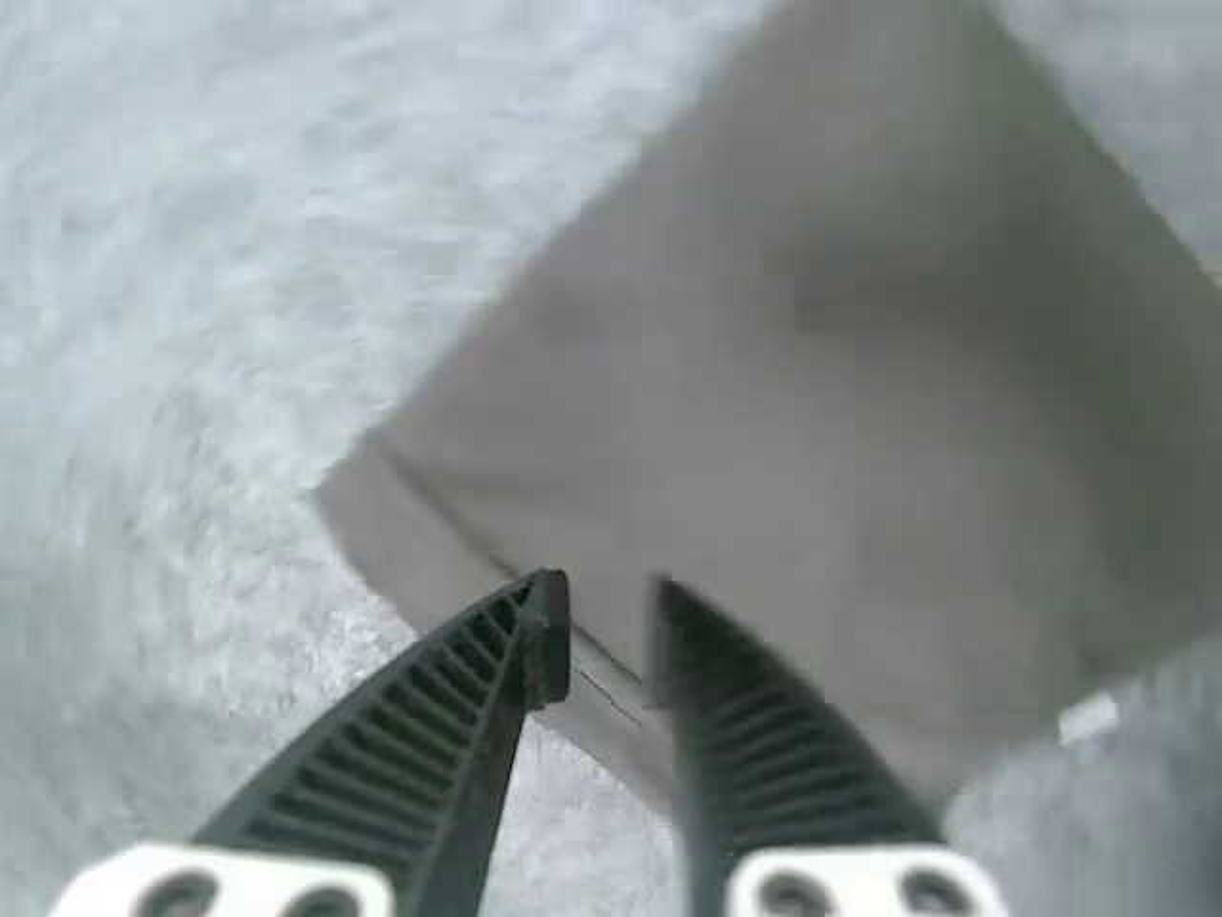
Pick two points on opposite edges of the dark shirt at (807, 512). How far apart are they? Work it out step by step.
Actual size ~ 18.7 cm
Edge pixels: (582, 746), (1130, 179)
Size in pixels = sqrt((1130 - 582)**2 + (746 - 179)**2) = 789 px
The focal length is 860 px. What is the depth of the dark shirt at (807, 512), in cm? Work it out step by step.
Depth = focal length * actual size / size in pixels = 860 * 18.7 / 789 = 20.4 cm
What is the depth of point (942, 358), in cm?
20.1
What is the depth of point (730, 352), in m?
0.205
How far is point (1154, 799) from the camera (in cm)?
21.3
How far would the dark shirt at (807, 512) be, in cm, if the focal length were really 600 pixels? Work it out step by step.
Depth = focal length * actual size / size in pixels = 600 * 18.7 / 789 = 14.2 cm
